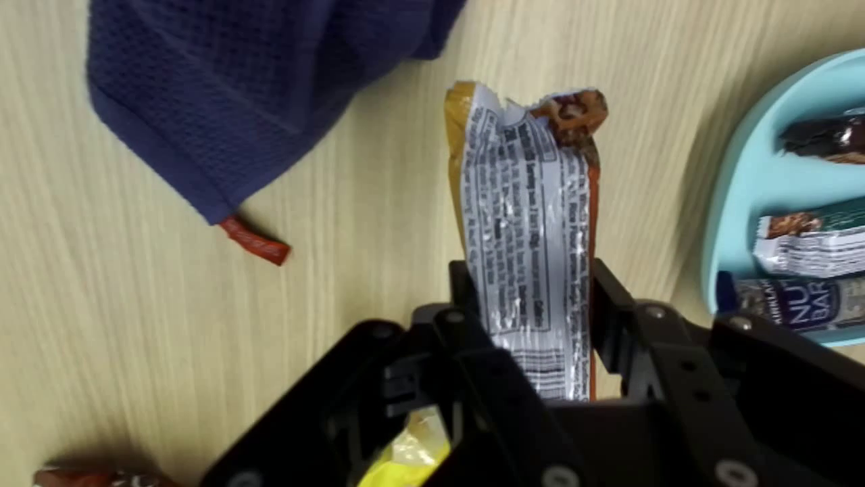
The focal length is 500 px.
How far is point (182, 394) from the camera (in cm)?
33.4
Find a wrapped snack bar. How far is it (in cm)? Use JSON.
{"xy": [527, 203], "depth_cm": 14.3}
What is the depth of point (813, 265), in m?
0.302
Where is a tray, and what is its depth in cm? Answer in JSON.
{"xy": [733, 182], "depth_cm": 26.7}
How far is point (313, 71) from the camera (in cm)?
19.4
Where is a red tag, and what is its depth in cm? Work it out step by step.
Position in the image: (260, 244)
Opposite edges: (222, 222), (285, 258)
Size in the image = sqrt((285 - 222)**2 + (258 - 222)**2) = 73 px
Actual size ~ 4.0 cm
Depth = focal length * actual size / size in the image = 500 * 4.0 / 73 = 27.4 cm
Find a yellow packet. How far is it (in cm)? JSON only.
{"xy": [405, 463], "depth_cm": 27.0}
